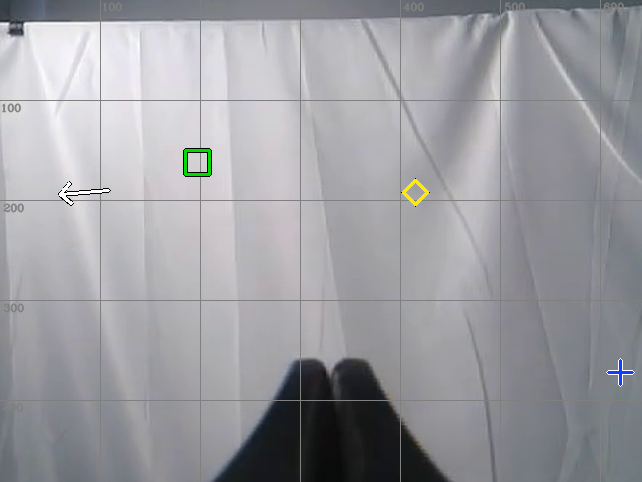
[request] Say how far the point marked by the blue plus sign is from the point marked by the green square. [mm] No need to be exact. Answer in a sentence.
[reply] The estimated distance from the point marked by the green square to the point marked by the blue plus sign is 577 millimeters.
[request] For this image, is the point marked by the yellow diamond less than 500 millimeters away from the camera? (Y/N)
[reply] N
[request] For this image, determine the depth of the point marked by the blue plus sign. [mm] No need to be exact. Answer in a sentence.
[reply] The point marked by the blue plus sign sits 867 millimeters from the camera.
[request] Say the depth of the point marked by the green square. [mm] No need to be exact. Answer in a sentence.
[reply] The camera is separated from the point marked by the green square by 908 millimeters.
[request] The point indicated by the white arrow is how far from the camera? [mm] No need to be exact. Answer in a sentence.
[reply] From the lens, the point indicated by the white arrow is about 911 millimeters away.
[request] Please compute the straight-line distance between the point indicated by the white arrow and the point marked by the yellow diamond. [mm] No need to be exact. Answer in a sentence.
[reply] Going straight from the point indicated by the white arrow to the point marked by the yellow diamond covers 449 millimeters.
